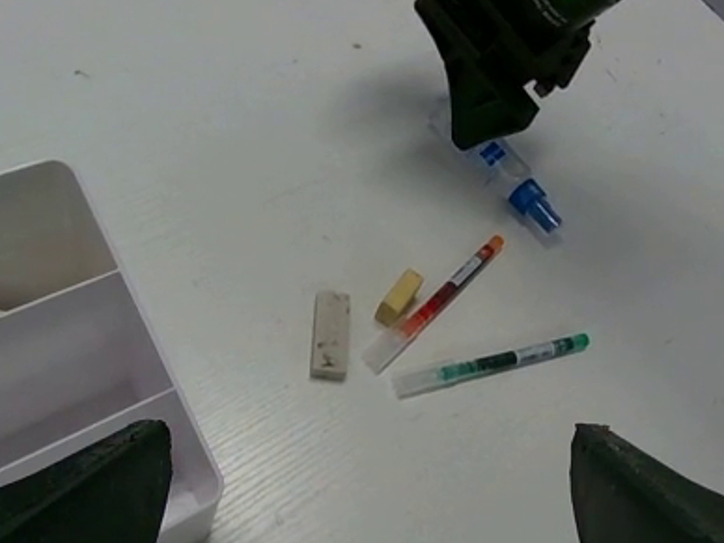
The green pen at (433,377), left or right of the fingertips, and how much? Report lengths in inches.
1.1 inches to the right, more or less.
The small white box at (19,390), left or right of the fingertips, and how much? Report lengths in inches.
6.6 inches to the left, more or less.
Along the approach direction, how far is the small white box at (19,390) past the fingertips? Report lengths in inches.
Roughly 4.7 inches ahead of the tips.
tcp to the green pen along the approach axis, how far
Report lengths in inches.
7.6 inches or so.
